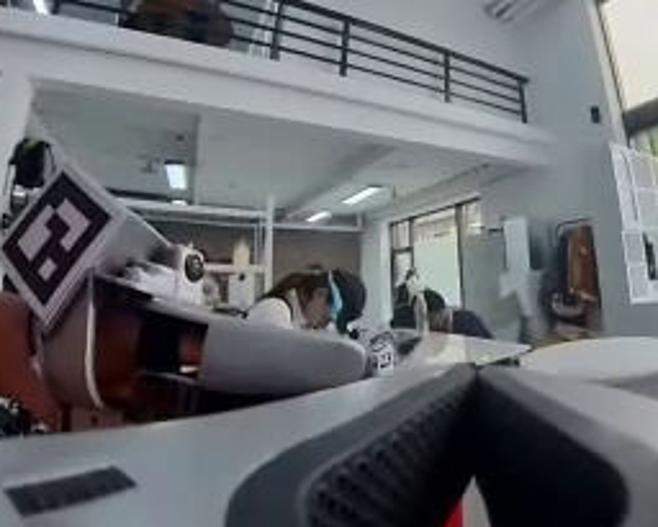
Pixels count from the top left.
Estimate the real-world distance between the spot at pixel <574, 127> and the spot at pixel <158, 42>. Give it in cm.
364 centimetres.
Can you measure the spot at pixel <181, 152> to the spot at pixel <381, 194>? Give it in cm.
238 centimetres.
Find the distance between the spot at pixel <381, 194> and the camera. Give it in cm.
492 centimetres.
